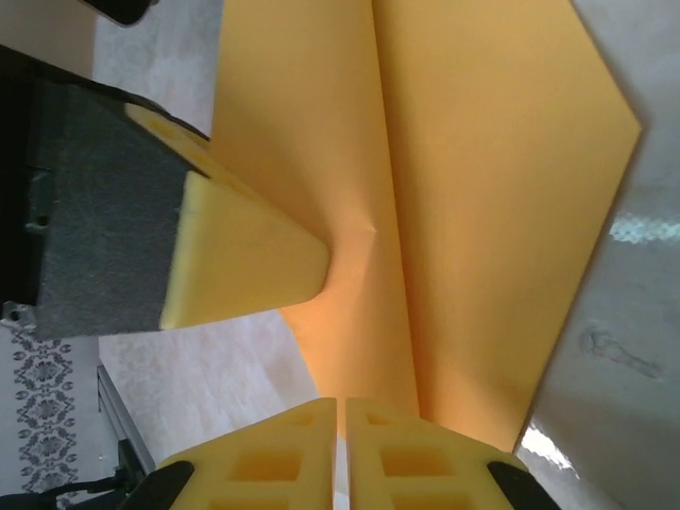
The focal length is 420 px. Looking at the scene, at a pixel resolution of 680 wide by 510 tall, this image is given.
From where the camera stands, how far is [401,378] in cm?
11.5

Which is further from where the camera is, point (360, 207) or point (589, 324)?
point (360, 207)

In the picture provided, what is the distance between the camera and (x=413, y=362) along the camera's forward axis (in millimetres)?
119

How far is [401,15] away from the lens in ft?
0.377

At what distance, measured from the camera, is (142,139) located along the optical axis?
75mm

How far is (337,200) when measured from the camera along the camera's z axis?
0.104 metres

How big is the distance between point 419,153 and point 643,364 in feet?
0.231

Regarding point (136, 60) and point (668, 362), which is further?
point (136, 60)

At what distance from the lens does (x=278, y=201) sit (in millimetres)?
111

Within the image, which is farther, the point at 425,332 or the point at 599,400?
the point at 425,332

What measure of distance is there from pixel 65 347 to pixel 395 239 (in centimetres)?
64.7

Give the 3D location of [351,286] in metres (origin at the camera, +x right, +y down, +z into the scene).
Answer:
(0.003, 0.007, 0.103)

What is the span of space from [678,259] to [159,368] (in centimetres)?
35.2

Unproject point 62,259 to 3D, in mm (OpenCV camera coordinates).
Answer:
(-52, 0, 78)

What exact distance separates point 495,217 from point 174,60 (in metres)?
0.258

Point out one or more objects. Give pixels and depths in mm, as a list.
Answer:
- creased paper (478, 181): 101 mm

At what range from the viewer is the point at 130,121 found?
0.080 m

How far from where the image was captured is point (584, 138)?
0.082m
